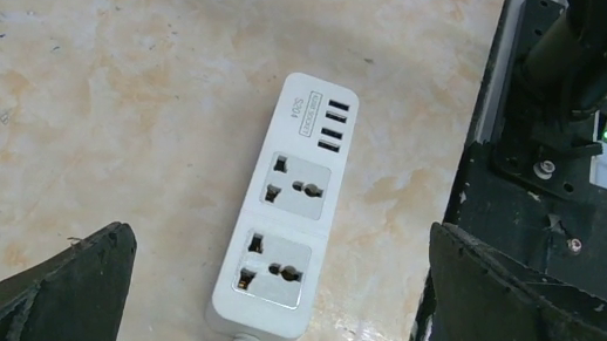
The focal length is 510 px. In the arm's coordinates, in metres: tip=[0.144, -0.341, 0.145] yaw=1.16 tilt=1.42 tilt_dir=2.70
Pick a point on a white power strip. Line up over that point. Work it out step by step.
White power strip: pixel (259, 307)
Going straight down, the gripper lands at: (243, 324)
Gap right in the image ≈ 0.007 m
Gap up in the image ≈ 0.007 m
Image right, in the arm's axes = (cos(yaw), sin(yaw)) = (cos(1.16), sin(1.16)) = (0.399, 0.917)
Image up, in the arm's axes = (-sin(yaw), cos(yaw)) = (-0.917, 0.399)
Move = gap right · image right + gap up · image up = 0.007 · (0.399, 0.917) + 0.007 · (-0.917, 0.399) = (-0.004, 0.009) m
New position = tip + move = (0.144, -0.341) + (-0.004, 0.009) = (0.140, -0.332) m
Length of the move = √((-0.004)² + 0.009²) = 0.010 m
Lined up before the move (within 0.02 m)? 0.010 < 0.02, so yes
